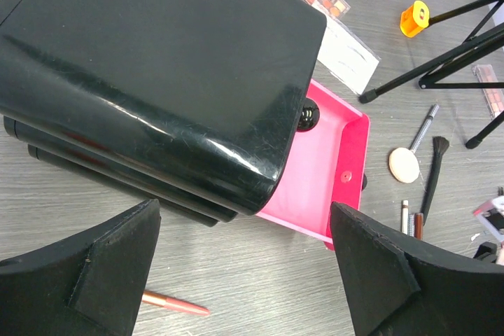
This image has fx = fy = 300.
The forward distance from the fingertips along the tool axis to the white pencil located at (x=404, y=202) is 7.3 inches.
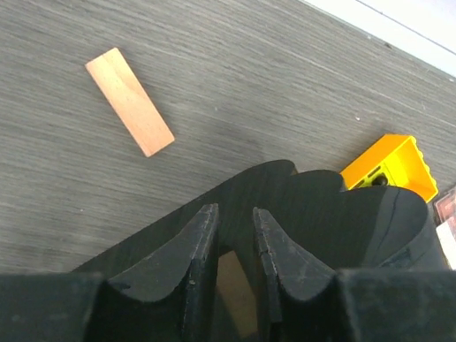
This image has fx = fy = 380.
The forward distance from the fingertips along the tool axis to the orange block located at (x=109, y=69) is 5.3 inches.
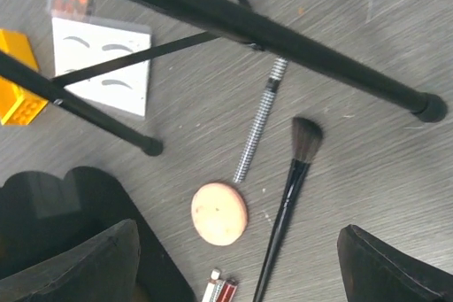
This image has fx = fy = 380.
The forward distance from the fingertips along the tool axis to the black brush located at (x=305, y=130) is 5.6 inches.
